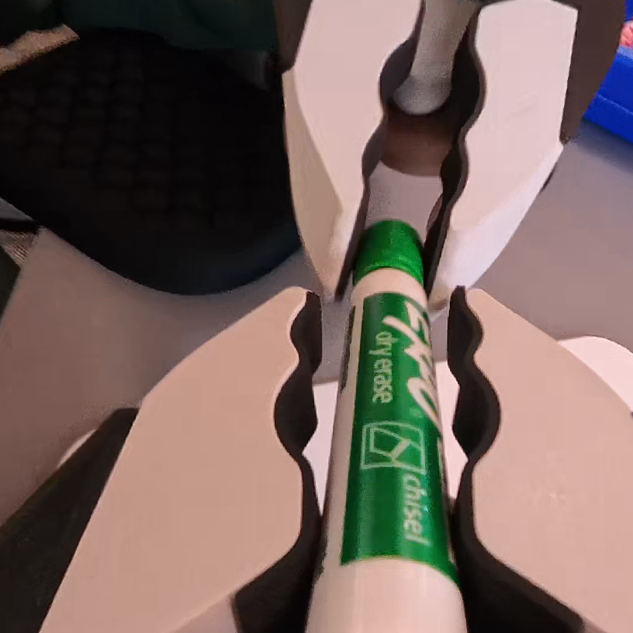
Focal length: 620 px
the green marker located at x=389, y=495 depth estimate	7.5 centimeters
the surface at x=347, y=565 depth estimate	6.9 centimeters
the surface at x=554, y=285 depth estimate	27.9 centimeters
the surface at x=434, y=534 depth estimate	7.2 centimeters
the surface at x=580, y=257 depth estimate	29.1 centimeters
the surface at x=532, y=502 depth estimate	7.5 centimeters
